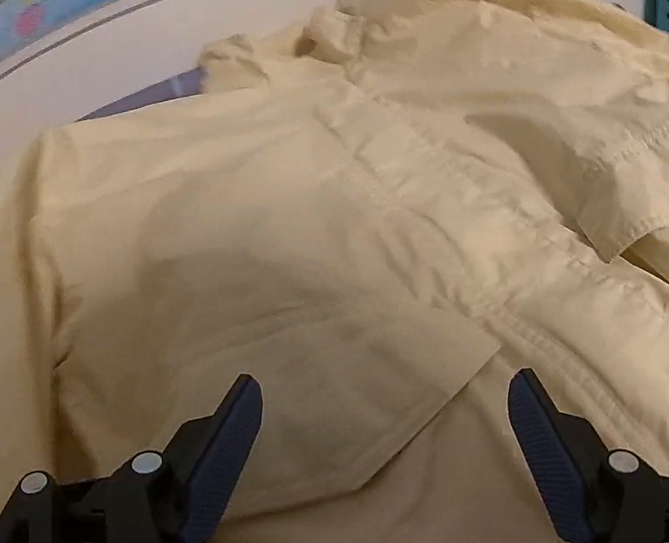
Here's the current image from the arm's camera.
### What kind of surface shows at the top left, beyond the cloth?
A smooth white surface

### From this vantage point, how far off is the large pale yellow jacket at pixel (382,210) (m)?
0.221

### Estimate how far from the lens the point at (329,81) is. Give it in m.
0.338

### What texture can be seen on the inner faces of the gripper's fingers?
They have fine ridges running across them.

### Of the two, the point at (33,75) and the point at (552,481), which one is farther back?
point at (33,75)

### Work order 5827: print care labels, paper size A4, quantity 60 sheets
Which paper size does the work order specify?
The work order specifies A4 paper.

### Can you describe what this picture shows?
A robot gripper's two dark fingers are held over a rumpled pale yellow garment that fills most of the view.

